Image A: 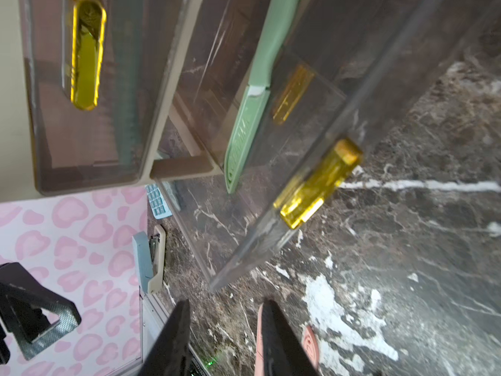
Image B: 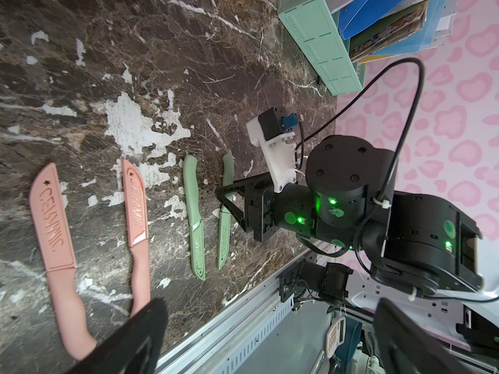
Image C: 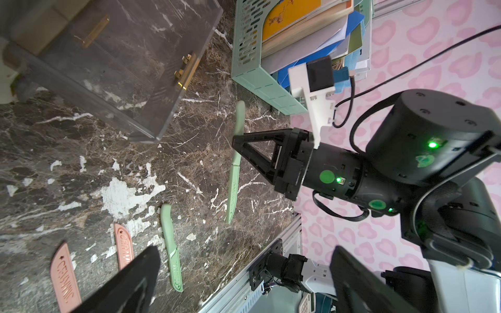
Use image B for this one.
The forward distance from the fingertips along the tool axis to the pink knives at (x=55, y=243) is 8 centimetres.
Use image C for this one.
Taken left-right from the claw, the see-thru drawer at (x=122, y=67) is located 18 centimetres to the left.
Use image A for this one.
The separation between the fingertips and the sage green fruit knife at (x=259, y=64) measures 15 centimetres.
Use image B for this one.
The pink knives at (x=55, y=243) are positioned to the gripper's left.
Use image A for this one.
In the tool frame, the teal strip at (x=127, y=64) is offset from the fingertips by 5 centimetres to the left, 8 centimetres up and 8 centimetres forward.
